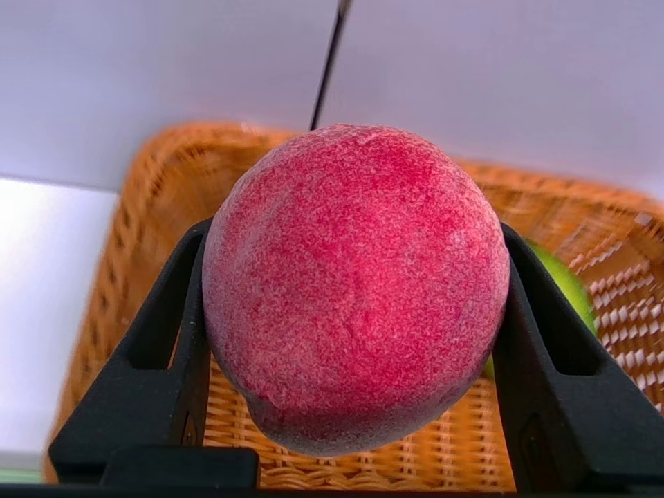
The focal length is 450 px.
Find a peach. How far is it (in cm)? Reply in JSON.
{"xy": [355, 256], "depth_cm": 8.6}
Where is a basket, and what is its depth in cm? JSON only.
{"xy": [622, 243], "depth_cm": 26.1}
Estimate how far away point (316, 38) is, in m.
0.187
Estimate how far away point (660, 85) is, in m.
0.196
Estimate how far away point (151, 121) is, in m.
0.241
